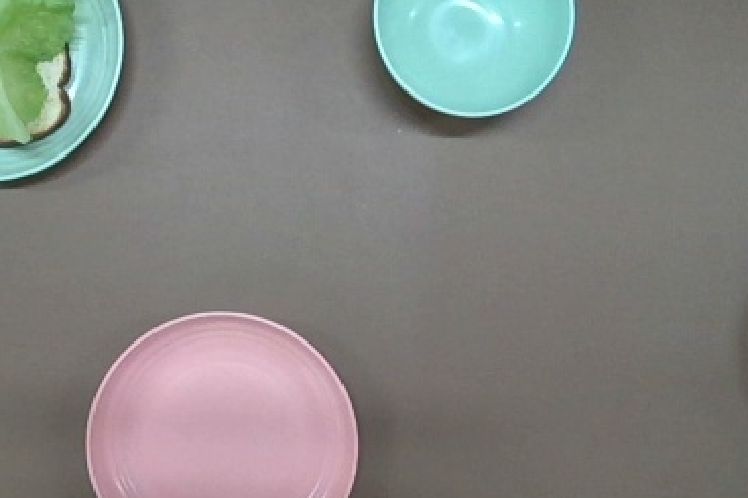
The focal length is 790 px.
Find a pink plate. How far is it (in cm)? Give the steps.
Location: (224, 427)
Endpoints: (88, 446), (356, 446)
Size in pixels = 356 - 88 = 268 px
Real size: about 19.7 cm
Depth = focal length * real size / size in pixels = 790 * 19.7 / 268 = 58.1 cm
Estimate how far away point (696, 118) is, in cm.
57.3
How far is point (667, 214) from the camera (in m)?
0.58
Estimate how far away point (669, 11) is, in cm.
56.8
